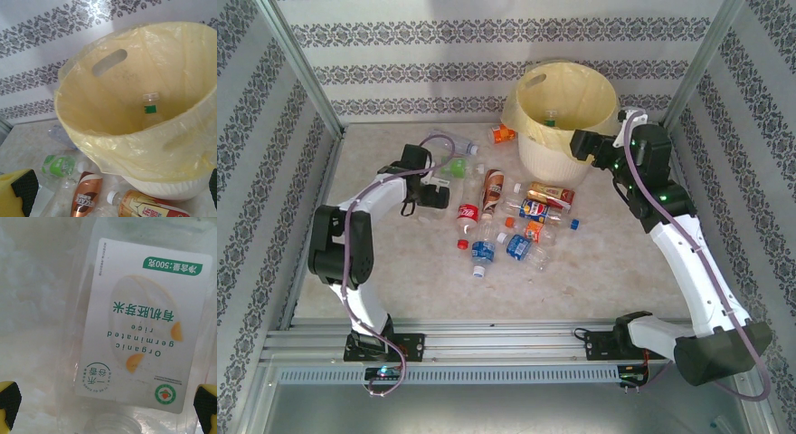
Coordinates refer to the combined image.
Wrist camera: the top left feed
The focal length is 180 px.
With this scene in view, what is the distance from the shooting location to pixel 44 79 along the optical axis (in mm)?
640

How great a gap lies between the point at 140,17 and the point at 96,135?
34.3 centimetres

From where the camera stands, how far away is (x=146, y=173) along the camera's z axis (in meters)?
0.215

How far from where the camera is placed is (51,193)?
1.756 ft

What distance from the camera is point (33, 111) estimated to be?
2.611 ft

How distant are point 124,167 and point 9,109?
76.1 centimetres

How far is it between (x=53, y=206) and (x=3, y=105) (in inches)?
20.32

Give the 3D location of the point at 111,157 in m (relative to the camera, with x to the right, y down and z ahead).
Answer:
(0.004, 0.057, 0.204)

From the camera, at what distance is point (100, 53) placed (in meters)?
0.366

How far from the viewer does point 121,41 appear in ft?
1.193

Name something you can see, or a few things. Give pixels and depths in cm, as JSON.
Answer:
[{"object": "bin", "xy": [159, 188], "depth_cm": 30.0}, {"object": "green-banded bottle", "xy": [152, 111], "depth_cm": 42.6}]

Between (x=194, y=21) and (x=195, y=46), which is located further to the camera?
(x=194, y=21)

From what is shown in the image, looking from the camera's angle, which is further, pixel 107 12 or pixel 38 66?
pixel 38 66

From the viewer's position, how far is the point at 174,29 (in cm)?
31.0

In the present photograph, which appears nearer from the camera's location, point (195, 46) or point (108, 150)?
point (108, 150)

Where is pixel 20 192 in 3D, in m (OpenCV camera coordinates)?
(-0.039, 0.038, 0.082)

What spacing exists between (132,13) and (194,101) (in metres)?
0.251

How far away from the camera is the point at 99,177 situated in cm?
45.5
